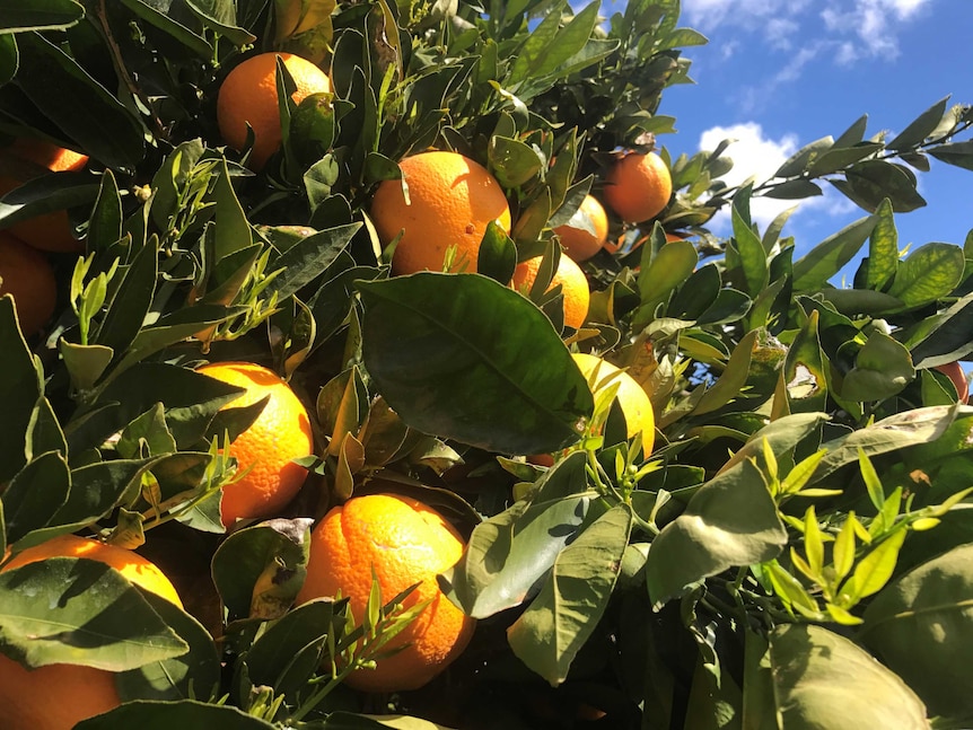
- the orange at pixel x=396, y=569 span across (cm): 7
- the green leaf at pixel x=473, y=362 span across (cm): 6
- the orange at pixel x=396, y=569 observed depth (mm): 395
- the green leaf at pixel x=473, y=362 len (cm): 10
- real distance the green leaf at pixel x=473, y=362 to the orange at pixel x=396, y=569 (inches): 3
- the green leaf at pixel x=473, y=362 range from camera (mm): 388
